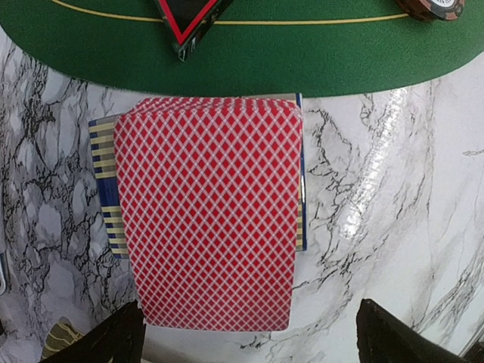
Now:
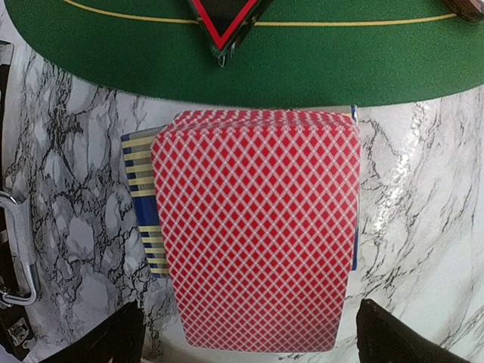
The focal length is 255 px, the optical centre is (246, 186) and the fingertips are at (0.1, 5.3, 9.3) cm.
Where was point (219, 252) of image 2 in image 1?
[178, 232]
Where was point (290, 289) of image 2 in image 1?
[245, 268]
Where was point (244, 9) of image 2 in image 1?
[205, 8]
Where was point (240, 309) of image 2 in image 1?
[198, 289]
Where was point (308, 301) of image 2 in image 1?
[262, 281]
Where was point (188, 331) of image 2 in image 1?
[151, 314]
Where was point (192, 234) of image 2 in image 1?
[153, 214]
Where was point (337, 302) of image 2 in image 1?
[291, 284]
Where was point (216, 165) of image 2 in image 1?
[169, 142]
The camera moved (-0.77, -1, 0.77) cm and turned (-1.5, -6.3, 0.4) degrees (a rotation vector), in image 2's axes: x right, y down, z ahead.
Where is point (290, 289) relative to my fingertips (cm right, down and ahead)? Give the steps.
Same point in image 1: (245, 268)
Lens distortion: too large to triangulate
Depth: about 8.1 cm
Right of the camera: about 1.5 cm
Down from the camera: about 3.5 cm
From the fingertips = (right, down, depth) - fingertips = (1.5, 3.5, 8.1) - (0.1, 5.3, 9.3) = (1.4, -1.8, -1.2) cm
Between the fingers? no
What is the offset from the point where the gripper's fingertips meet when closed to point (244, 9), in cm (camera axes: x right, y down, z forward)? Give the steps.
Same point in image 1: (205, 8)
Lens distortion: too large to triangulate
Depth: about 8.2 cm
Right of the camera: about -0.1 cm
Down from the camera: about -6.8 cm
From the fingertips = (right, down, depth) - fingertips = (-0.1, -6.8, 8.2) - (0.1, 5.3, 9.3) = (-0.2, -12.1, -1.1) cm
Between the fingers? no
